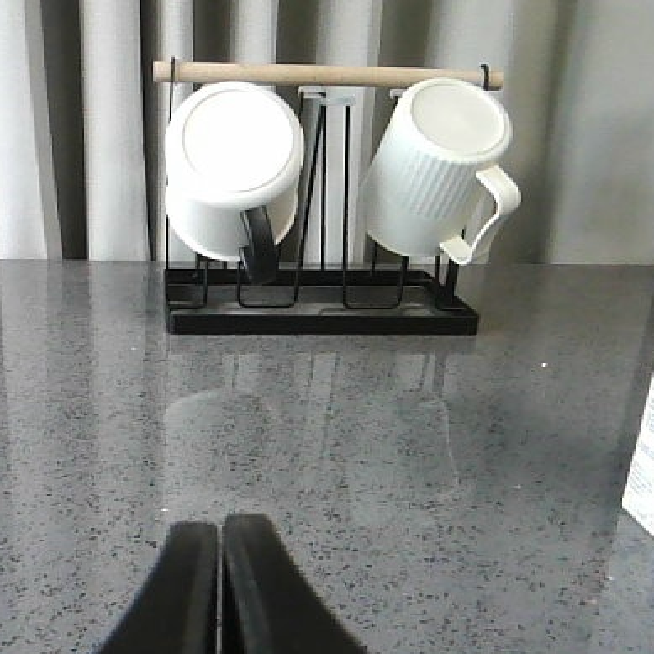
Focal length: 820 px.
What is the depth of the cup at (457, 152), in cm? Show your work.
Physical size ≈ 11.6 cm
Endpoints: (412, 256), (485, 91)
Size in the image = √((485 - 412)² + (256 - 91)²) = 180 px
Distance = focal length · physical size / size in the image = 820 · 11.6 / 180 = 52.8 cm
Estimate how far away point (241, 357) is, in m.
0.53
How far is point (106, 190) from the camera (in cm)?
73.6
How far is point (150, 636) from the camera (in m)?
0.08
